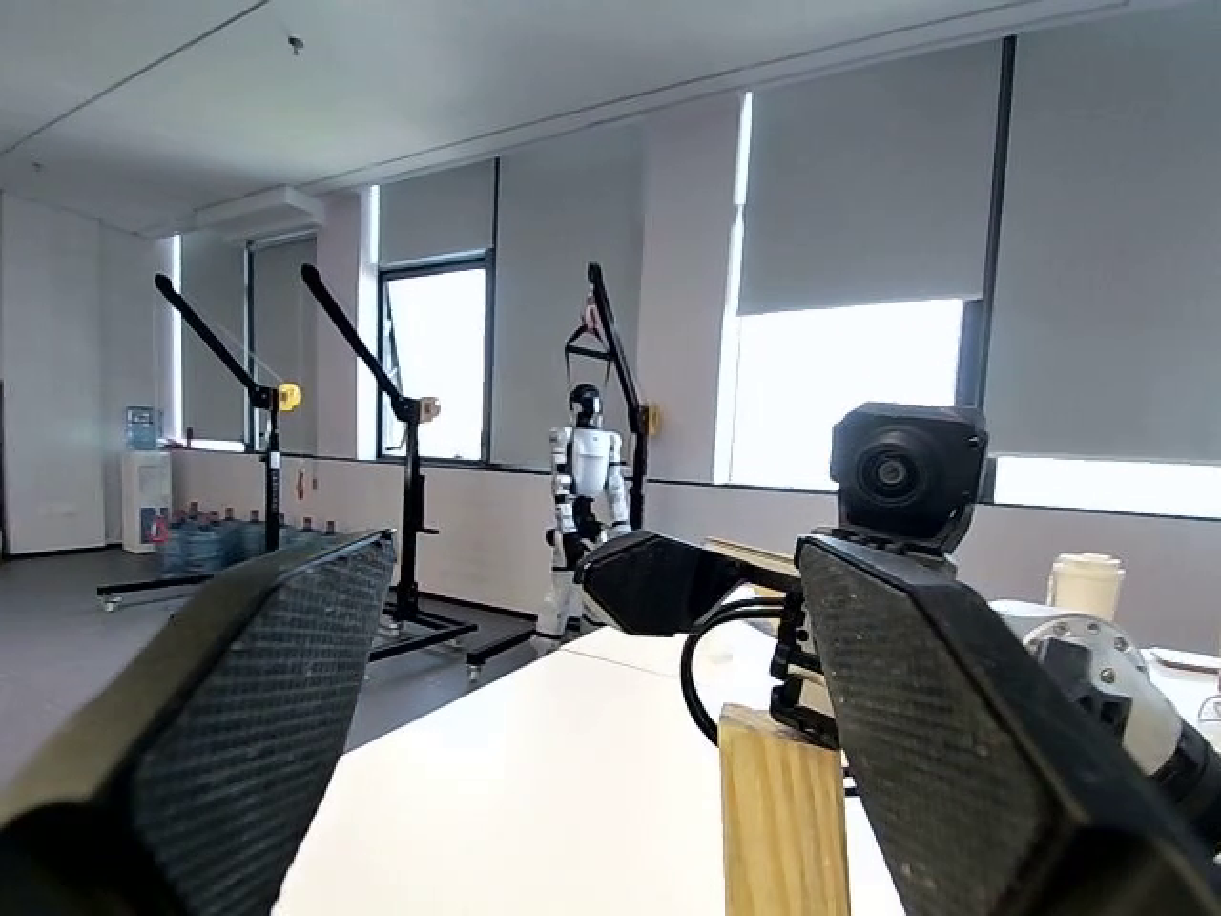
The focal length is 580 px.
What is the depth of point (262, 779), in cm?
6.2
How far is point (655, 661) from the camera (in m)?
0.79
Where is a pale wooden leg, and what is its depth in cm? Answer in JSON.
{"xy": [783, 783], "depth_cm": 17.3}
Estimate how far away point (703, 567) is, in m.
0.19
